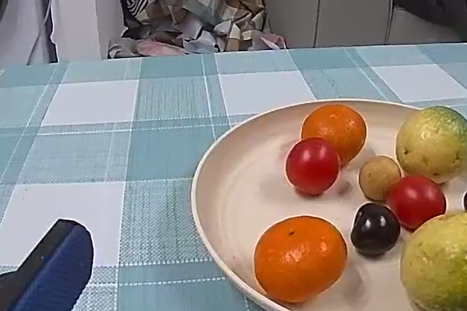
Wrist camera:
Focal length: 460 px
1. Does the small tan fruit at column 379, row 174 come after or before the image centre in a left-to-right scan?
after
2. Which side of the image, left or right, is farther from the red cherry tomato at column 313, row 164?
left
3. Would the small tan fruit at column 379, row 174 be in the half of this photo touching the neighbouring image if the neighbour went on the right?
yes
